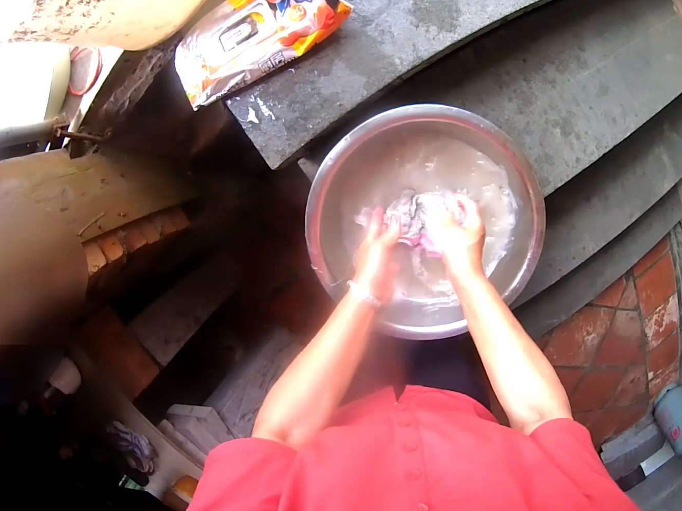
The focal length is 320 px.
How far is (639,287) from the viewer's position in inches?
37.41

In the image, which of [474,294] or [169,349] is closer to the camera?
[474,294]

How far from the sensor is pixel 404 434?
27.1 cm

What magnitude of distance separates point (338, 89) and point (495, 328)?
358 millimetres

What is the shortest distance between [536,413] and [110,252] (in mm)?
662

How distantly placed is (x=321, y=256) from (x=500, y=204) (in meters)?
0.30

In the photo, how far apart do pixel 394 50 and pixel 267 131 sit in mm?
198

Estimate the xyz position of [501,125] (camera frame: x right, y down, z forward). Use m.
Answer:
(0.265, -0.218, 0.450)

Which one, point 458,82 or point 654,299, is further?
point 654,299

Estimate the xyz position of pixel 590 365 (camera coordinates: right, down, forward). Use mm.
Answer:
(1199, 569, 1130)

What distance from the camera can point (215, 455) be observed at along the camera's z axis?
0.26 m

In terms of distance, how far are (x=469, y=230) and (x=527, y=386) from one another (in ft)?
0.71

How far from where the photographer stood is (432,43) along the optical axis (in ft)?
1.06

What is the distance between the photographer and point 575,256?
66.1 centimetres

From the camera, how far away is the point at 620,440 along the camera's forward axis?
1134 mm

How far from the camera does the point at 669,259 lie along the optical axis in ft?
2.87

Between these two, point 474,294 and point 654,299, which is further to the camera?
point 654,299

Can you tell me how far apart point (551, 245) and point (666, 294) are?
106.4 centimetres

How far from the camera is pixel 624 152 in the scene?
52.8 centimetres

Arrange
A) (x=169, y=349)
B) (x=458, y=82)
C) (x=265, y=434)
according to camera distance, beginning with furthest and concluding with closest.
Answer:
1. (x=169, y=349)
2. (x=458, y=82)
3. (x=265, y=434)

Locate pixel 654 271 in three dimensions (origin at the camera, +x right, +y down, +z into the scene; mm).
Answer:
(1409, 96, 912)

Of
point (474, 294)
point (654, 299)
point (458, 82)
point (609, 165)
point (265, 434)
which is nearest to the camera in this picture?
point (265, 434)

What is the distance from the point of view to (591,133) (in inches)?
16.27
